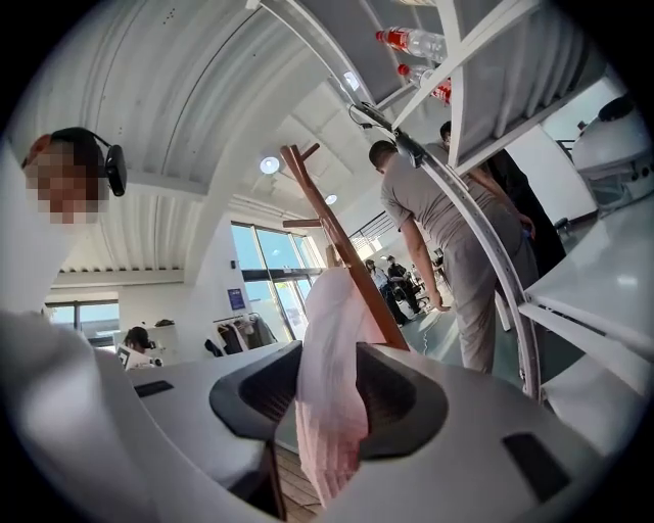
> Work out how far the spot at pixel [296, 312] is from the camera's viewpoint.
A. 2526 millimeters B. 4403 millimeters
B
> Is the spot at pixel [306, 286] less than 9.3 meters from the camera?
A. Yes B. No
A
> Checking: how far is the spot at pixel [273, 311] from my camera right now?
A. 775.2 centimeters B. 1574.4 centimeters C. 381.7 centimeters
C
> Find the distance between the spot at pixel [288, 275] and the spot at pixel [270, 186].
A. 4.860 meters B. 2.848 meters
B
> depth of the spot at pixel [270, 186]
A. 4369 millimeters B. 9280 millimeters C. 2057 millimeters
A
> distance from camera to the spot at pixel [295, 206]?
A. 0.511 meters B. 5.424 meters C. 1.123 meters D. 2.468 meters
B
